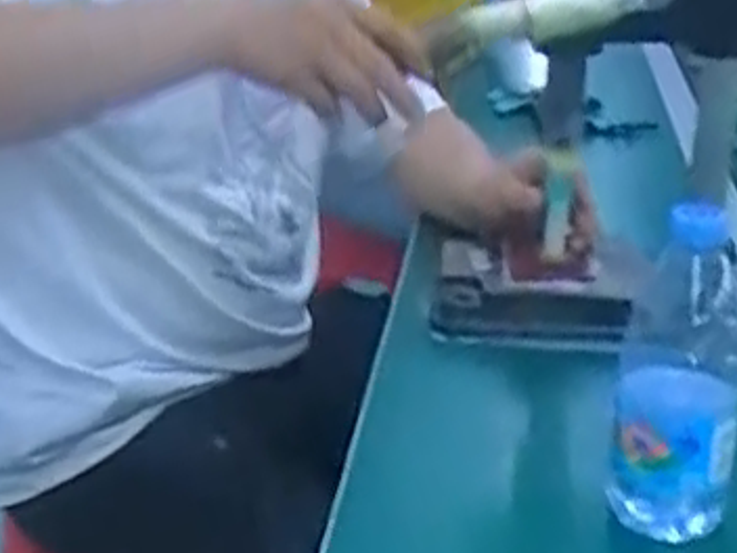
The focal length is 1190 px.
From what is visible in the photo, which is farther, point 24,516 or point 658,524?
point 24,516

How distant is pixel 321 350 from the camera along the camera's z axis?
4.250ft

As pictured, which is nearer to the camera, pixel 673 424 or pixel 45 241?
pixel 673 424

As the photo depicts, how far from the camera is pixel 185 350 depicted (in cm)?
107.0

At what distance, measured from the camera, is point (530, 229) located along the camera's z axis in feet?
3.41

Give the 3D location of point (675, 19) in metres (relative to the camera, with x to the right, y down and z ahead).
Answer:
(0.235, -0.197, 0.927)

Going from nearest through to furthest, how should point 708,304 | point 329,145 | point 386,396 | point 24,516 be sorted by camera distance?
1. point 708,304
2. point 386,396
3. point 24,516
4. point 329,145

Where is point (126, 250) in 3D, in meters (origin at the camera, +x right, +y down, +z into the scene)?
(-0.198, -0.021, 0.970)

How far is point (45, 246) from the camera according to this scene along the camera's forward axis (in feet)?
3.00

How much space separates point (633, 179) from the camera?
1.63 meters

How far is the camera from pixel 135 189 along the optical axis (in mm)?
936

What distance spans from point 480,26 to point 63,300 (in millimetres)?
399

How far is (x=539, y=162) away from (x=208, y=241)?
295mm

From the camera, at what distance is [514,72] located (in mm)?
1651

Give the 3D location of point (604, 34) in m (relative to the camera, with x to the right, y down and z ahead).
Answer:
(0.176, -0.181, 0.899)

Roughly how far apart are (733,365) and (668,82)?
3.073 ft

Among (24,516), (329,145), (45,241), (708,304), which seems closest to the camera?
(708,304)

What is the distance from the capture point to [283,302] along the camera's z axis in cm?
115.7

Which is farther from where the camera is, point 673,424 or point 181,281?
point 181,281

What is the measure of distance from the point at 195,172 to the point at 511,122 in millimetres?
763

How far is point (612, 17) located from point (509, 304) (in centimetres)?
25.0

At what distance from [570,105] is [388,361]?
9.88 inches

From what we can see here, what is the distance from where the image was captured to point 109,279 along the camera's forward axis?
38.59 inches
